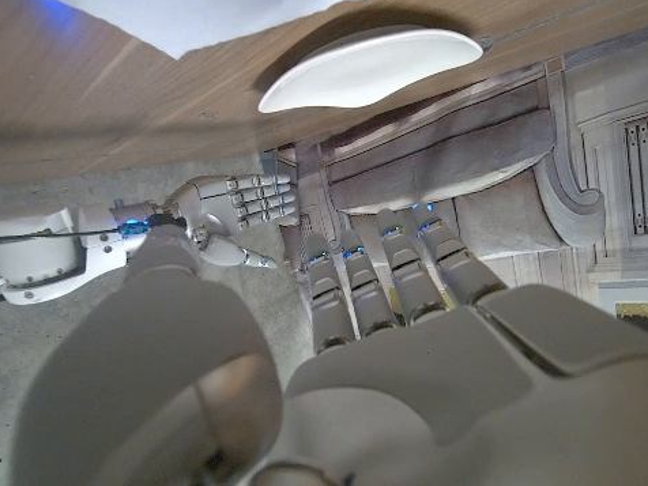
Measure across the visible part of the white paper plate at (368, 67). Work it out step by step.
Physical size ≈ 20.8 cm
Edges: (257, 108), (468, 38)
Size in the image = √((468 - 257)² + (108 - 38)²) = 222 px
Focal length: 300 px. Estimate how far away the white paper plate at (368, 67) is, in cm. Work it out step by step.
Distance = focal length · physical size / size in the image = 300 · 20.8 / 222 = 28.1 cm
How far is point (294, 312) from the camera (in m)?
1.19
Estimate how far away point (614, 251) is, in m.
0.57
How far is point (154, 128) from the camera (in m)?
0.39
